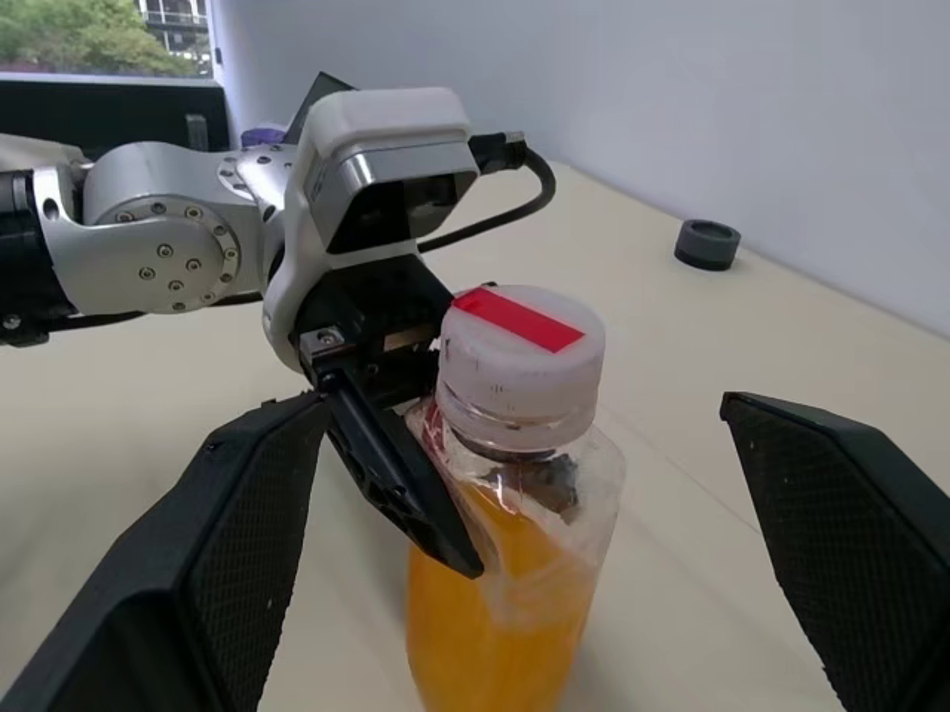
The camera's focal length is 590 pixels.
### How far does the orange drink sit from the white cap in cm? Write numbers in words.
Eight centimetres

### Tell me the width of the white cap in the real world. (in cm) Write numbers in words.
Four centimetres

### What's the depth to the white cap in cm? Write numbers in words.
Fourteen centimetres

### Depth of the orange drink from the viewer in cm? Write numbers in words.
Seventeen centimetres

